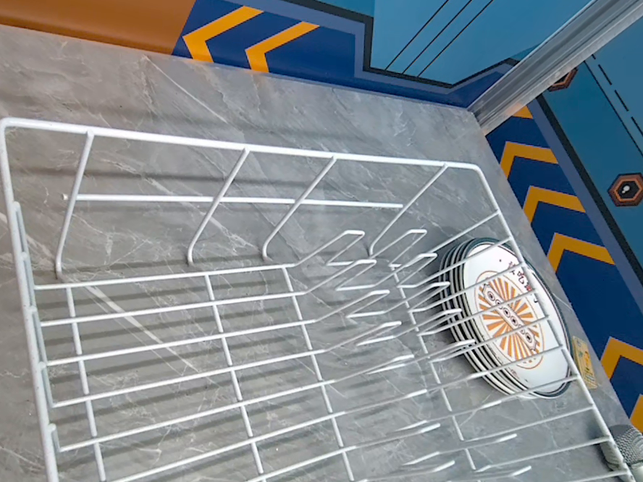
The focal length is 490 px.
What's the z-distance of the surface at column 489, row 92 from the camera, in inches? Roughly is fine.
about 36 inches
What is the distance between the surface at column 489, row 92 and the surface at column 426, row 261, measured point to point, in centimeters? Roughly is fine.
about 42 centimeters
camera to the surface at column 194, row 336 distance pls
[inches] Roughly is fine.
about 15 inches
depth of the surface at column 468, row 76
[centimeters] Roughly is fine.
about 86 centimeters
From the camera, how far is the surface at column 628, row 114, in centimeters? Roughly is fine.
about 82 centimeters
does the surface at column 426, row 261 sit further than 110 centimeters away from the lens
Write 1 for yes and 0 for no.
0
